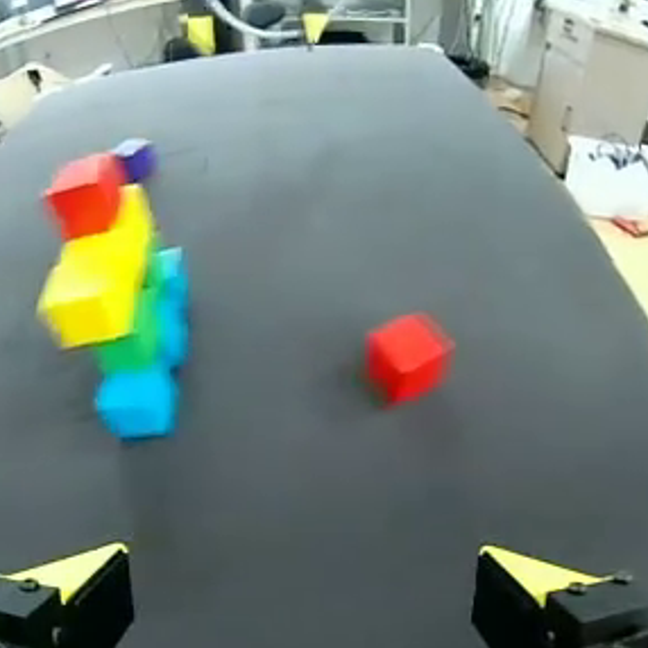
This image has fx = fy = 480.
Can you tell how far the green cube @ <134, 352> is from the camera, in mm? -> About 228 mm
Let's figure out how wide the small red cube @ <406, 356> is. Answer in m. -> About 0.047 m
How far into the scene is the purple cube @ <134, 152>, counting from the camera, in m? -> About 0.389 m
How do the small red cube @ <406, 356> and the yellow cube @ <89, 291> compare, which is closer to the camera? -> The yellow cube
